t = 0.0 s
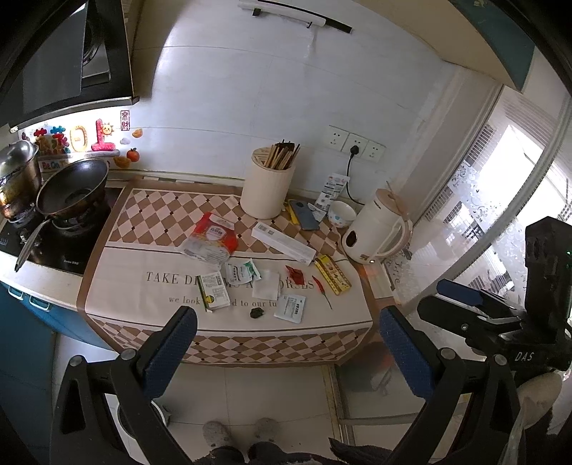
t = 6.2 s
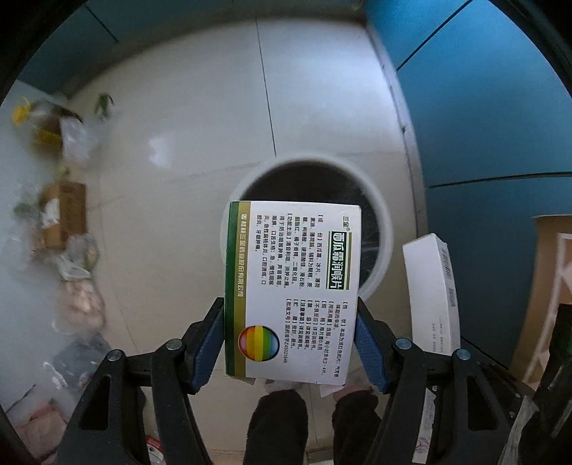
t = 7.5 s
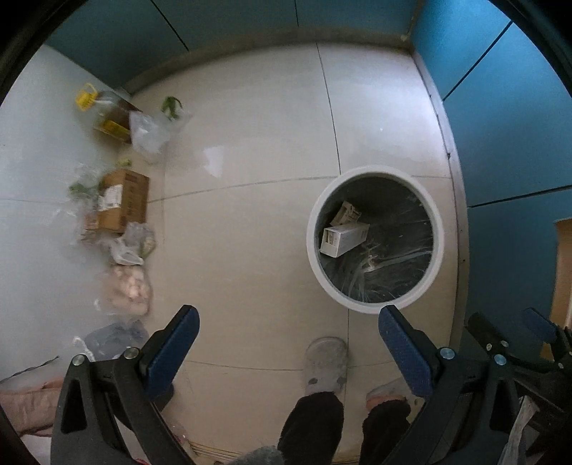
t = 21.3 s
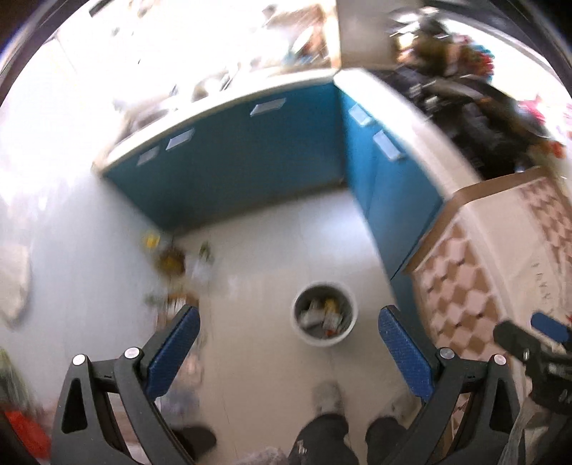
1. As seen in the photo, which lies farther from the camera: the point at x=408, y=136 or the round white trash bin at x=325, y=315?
the round white trash bin at x=325, y=315
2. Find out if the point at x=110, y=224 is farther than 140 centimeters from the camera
nope
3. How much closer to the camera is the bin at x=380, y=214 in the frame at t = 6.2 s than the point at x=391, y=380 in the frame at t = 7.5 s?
28.5 centimeters
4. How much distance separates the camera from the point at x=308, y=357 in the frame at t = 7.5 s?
approx. 59.8 centimeters
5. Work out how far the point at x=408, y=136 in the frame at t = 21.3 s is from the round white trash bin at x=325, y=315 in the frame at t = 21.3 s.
approx. 77.0 centimeters
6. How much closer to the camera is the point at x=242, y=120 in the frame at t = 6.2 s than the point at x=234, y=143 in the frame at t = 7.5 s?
11.7 centimeters
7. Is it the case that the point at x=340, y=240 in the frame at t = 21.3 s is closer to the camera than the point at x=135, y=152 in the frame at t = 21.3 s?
nope
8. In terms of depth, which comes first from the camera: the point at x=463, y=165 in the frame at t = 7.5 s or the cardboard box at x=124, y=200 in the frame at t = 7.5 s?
the point at x=463, y=165 in the frame at t = 7.5 s
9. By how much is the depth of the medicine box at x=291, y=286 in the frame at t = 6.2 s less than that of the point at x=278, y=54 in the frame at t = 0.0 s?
37.8 centimeters
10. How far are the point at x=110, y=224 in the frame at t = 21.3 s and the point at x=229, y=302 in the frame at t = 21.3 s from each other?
approx. 78.5 centimeters
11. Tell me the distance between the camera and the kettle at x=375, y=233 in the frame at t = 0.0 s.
approx. 66.6 centimeters
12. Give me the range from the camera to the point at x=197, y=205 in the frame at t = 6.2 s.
approx. 53.5 centimeters
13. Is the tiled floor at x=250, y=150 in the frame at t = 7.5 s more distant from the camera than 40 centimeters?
yep
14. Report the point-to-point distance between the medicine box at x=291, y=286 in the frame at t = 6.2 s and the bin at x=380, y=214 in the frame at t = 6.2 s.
approx. 25.8 centimeters
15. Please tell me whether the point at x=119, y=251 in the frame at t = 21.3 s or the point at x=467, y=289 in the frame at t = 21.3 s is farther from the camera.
the point at x=119, y=251 in the frame at t = 21.3 s
